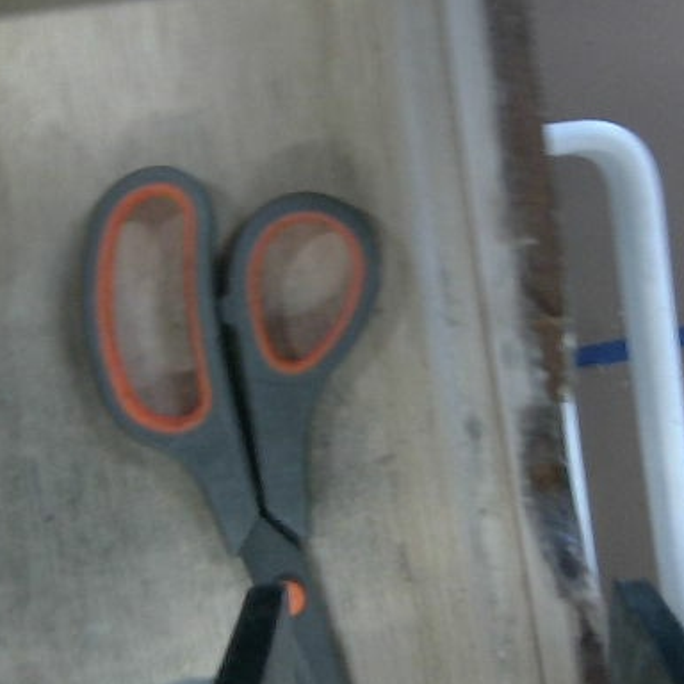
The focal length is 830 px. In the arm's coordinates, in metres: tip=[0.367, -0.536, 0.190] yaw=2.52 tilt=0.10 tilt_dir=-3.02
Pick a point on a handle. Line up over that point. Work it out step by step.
Handle: pixel (195, 426)
Spot straight below the gripper: (411, 516)
Gap right in the picture ~ -0.058 m
Gap up in the picture ~ 0.030 m
Picture right, in the arm's axes = (cos(yaw), sin(yaw)) = (cos(2.52), sin(2.52)) = (-0.813, 0.582)
Picture up, in the arm's axes = (-sin(yaw), cos(yaw)) = (-0.582, -0.813)
Move = gap right * picture right + gap up * picture up = -0.058 * (-0.813, 0.582) + 0.030 * (-0.582, -0.813) = (0.030, -0.058) m
Target = tip + move = (0.367, -0.536) + (0.030, -0.058) = (0.397, -0.594) m
Length of the move = sqrt(0.030**2 + (-0.058)**2) = 0.065 m
Lined up before the move (within 0.02 m)? 0.065 >= 0.02, so no
